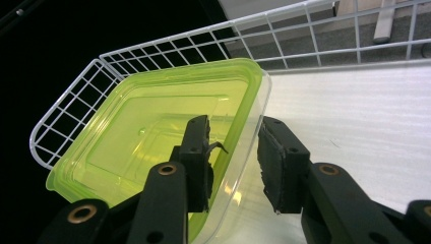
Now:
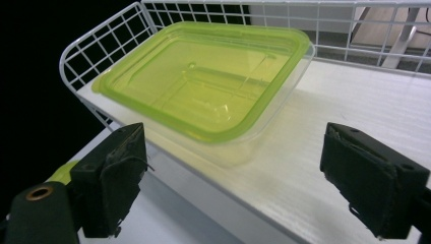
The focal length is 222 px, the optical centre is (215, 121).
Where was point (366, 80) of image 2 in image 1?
[350, 86]
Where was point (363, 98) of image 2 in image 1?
[352, 111]
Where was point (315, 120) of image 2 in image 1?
hidden
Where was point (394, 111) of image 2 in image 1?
[396, 121]
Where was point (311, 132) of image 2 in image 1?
hidden
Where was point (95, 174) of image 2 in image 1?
on the gripper
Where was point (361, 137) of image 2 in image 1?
on the gripper
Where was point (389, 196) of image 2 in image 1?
on the gripper
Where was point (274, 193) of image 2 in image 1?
out of view
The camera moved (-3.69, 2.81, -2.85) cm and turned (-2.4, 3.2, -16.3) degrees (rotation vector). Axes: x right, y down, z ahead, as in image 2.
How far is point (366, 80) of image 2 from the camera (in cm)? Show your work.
Match in image 1: (350, 86)
Lens distortion: small
With the camera's turn undone = (350, 86) rotated by (2.4, -3.2, 16.3) degrees = (340, 114)
Shift in y = 114 - 80 = 34 px
Pixels from centre = 114 - 121 = -7 px
Depth = (focal length * move down - pixels from centre * move ahead) / shift = (222 * 2.81 - (-7) * (-2.85)) / 34 = (623.82 - 19.95) / 34 = 603.87 / 34 = 17.8 cm
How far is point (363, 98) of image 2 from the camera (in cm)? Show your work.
Match in image 1: (352, 111)
Lens distortion: small
With the camera's turn undone = (352, 111) rotated by (2.4, -3.2, 16.3) degrees = (334, 138)
Shift in y = 138 - 98 = 40 px
Pixels from centre = 138 - 121 = 17 px
Depth = (focal length * move down - pixels from centre * move ahead) / shift = (222 * 2.81 - 17 * (-2.85)) / 40 = (623.82 - (-48.45)) / 40 = 672.27 / 40 = 16.8 cm
